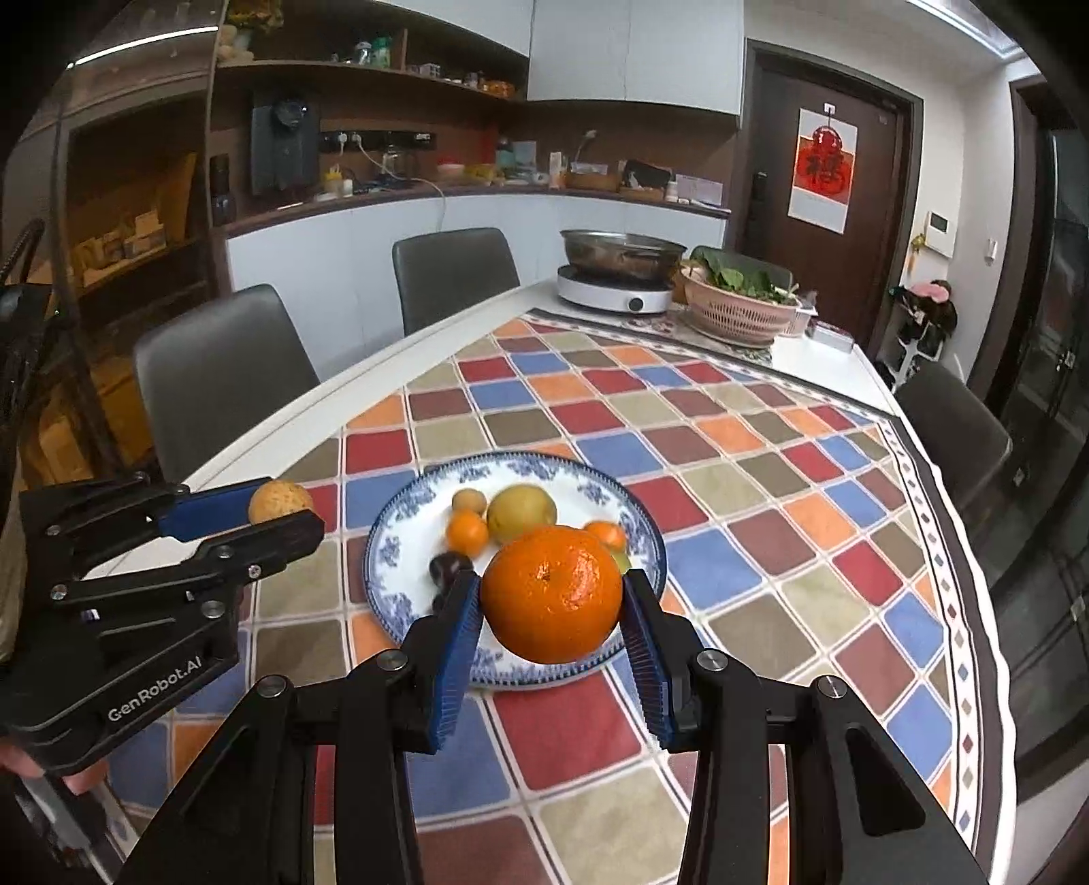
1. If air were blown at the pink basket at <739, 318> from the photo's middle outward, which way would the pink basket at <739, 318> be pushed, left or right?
right
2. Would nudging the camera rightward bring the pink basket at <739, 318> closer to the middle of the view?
yes
